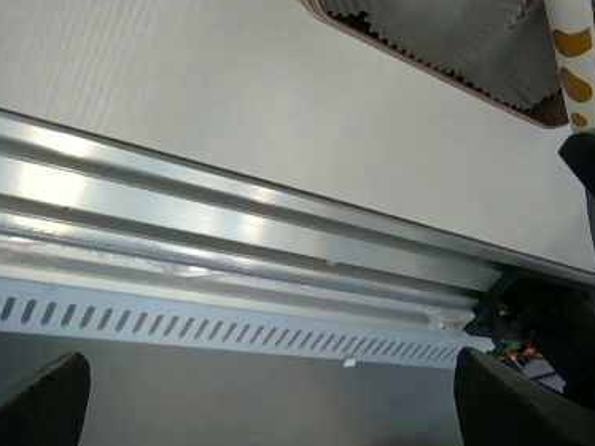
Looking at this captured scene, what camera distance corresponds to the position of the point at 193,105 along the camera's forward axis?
11.74 inches

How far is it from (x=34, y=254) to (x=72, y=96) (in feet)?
0.286

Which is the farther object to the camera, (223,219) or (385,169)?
(385,169)

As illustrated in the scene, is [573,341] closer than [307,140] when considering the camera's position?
No

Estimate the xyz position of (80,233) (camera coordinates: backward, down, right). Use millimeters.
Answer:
(-314, 5, -111)

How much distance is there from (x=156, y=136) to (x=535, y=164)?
0.264m

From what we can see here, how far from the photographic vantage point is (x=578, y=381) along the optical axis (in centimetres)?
49.8

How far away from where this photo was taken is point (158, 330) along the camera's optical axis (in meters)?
0.379

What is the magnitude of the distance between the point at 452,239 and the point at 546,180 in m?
0.078

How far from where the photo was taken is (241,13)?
0.918 feet

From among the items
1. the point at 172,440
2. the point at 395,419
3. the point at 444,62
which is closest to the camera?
the point at 444,62

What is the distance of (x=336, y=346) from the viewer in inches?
18.42

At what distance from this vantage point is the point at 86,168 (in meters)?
0.294

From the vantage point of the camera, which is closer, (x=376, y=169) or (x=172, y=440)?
(x=376, y=169)

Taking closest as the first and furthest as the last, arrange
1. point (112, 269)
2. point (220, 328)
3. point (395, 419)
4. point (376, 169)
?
point (112, 269)
point (376, 169)
point (220, 328)
point (395, 419)

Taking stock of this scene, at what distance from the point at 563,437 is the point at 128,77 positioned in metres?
0.240

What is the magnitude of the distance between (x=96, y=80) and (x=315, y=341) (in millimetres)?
257

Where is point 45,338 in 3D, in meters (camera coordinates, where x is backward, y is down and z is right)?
(-0.346, 0.066, -0.145)

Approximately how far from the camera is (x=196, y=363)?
1.362 ft

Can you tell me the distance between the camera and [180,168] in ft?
1.037

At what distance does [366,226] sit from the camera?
15.77 inches

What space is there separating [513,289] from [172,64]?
0.343 m

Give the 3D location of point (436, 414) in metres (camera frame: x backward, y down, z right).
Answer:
(-0.617, 0.193, 0.140)
